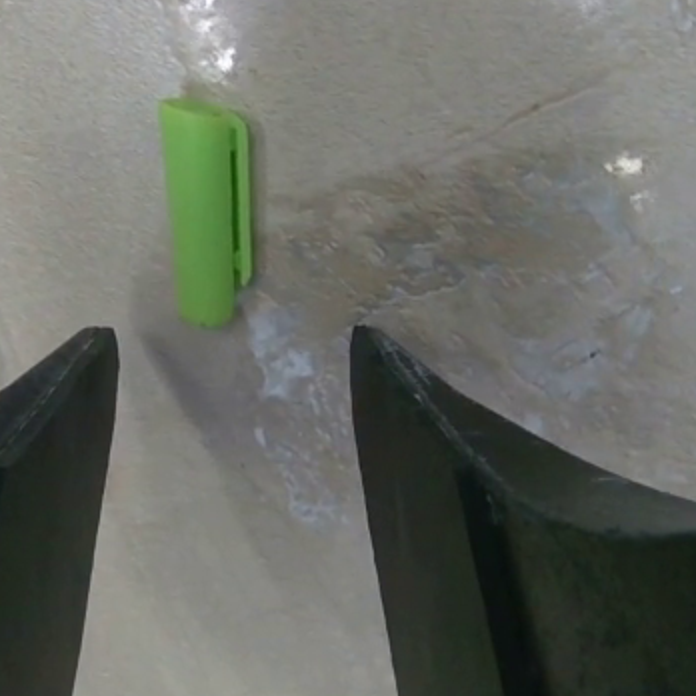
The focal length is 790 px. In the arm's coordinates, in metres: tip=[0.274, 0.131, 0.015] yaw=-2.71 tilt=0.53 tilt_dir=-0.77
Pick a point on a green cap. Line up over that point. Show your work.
Green cap: pixel (205, 211)
Spot straight below the gripper: (239, 325)
Error right in the image ~ -0.005 m
Error up in the image ~ 0.025 m
Image right, in the arm's axes = (cos(yaw), sin(yaw)) = (cos(-2.71), sin(-2.71)) = (-0.908, -0.418)
Image up, in the arm's axes = (-sin(yaw), cos(yaw)) = (0.418, -0.908)
Move = error right * image right + error up * image up = -0.005 * (-0.908, -0.418) + 0.025 * (0.418, -0.908) = (0.015, -0.021) m
Target = tip + move = (0.274, 0.131) + (0.015, -0.021) = (0.289, 0.110) m
Distance to move = sqrt(0.015**2 + (-0.021)**2) = 0.026 m
Already lined up (within 0.02 m)? 0.026 >= 0.02, so no
